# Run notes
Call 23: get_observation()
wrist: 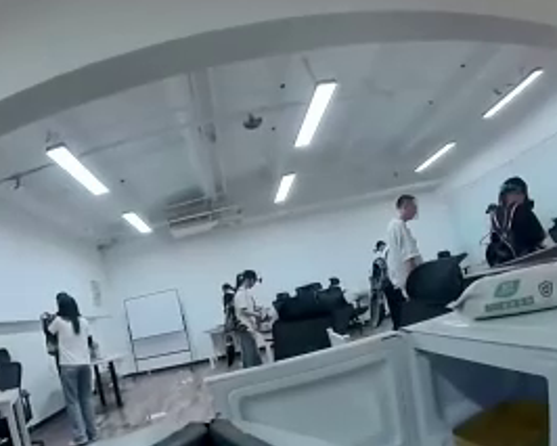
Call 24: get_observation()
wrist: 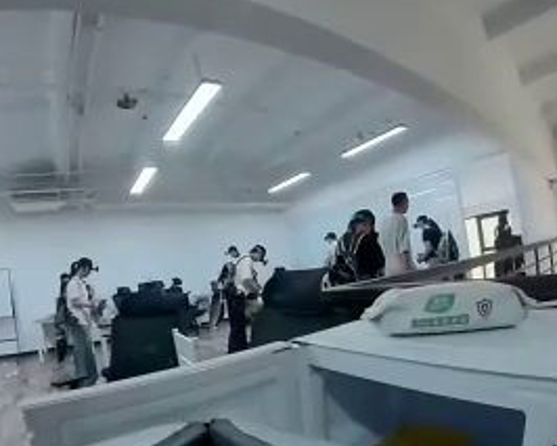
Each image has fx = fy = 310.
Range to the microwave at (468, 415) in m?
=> Somewhere near 0.37 m.
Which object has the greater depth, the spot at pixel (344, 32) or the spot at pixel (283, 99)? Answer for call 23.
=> I think the spot at pixel (283, 99).
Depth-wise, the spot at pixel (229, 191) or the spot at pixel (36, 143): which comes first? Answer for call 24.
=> Looks like the spot at pixel (36, 143).
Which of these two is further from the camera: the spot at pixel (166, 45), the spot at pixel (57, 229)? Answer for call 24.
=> I think the spot at pixel (57, 229).
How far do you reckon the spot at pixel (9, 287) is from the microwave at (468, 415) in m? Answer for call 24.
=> Approximately 6.03 m.
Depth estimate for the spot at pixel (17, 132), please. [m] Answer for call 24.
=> About 3.37 m.
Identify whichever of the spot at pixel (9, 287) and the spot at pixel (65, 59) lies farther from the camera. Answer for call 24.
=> That's the spot at pixel (9, 287).
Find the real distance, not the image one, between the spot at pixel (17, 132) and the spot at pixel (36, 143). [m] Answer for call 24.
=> My estimate is 0.40 m.
